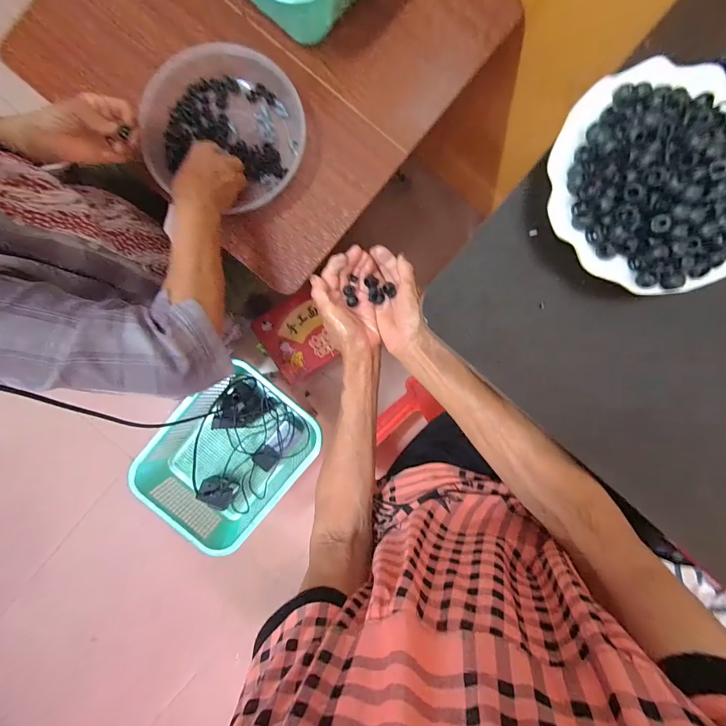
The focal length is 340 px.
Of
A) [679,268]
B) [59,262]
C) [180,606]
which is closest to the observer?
[679,268]

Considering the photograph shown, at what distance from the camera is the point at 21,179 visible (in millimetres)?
410

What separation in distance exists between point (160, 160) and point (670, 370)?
678 mm

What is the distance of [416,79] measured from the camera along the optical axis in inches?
20.25

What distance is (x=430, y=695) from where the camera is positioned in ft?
0.619

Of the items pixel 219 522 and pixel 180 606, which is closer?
pixel 219 522

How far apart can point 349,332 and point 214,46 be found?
45.9cm

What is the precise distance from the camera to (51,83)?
49.9 centimetres

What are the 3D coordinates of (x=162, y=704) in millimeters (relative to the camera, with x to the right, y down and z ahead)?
(-897, 1529, 1506)

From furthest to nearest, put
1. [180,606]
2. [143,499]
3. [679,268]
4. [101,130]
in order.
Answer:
[180,606] > [143,499] > [101,130] > [679,268]

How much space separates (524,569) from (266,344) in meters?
0.777

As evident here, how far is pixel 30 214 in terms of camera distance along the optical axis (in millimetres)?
390

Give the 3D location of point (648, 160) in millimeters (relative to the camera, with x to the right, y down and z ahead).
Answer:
(215, -152, 253)

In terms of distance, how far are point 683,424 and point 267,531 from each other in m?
1.985

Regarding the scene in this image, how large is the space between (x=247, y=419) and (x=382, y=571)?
2.059 feet

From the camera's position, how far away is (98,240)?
1.450 ft

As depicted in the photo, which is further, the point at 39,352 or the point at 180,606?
the point at 180,606

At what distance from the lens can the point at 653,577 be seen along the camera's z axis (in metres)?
0.235

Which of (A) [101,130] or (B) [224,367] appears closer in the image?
(B) [224,367]

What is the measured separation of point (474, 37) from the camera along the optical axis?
517 mm

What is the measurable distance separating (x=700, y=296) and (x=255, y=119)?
0.589 meters

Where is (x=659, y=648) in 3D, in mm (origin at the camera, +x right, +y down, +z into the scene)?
(175, 169, 199)

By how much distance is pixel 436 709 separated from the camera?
0.597ft
